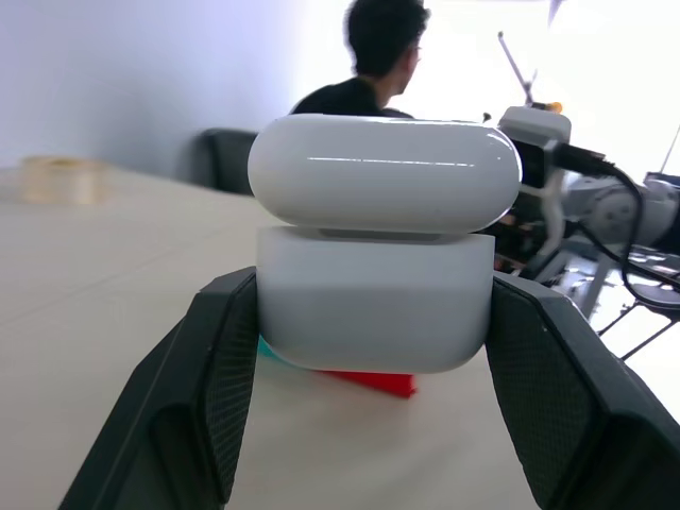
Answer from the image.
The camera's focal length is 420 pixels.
What distance is the person at x=366, y=65 from the camera at? Answer: 101.9 centimeters
Could you estimate how far the white case at x=375, y=302 is from the camera? Answer: 8.6 centimeters
depth from camera for the spot at x=284, y=173 Answer: 7.8 centimeters
the camera and the spot at x=403, y=341 less than 13 centimeters apart? Answer: yes
How much distance separates the camera from the spot at x=419, y=133? Answer: 8.1 centimeters
Based on this photo, what's the distance between the person at x=366, y=65 and the white case at x=375, y=302? Answer: 105.1 centimeters
How far from the camera would you say the spot at x=385, y=206 is? Answer: 8.0 centimeters
